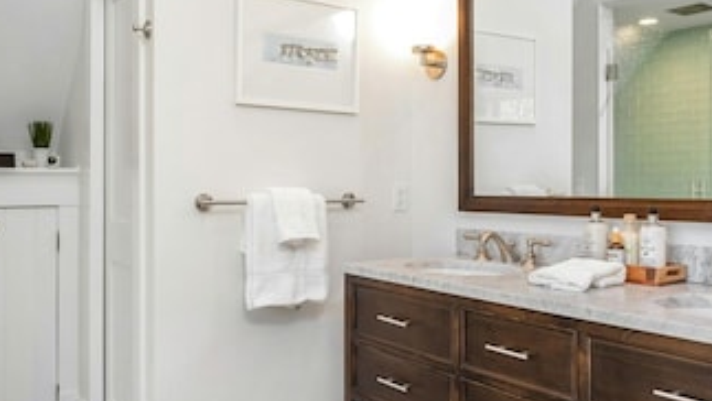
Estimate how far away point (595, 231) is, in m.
2.121
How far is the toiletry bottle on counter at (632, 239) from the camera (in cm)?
200.4
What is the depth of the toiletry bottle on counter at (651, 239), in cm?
195.2
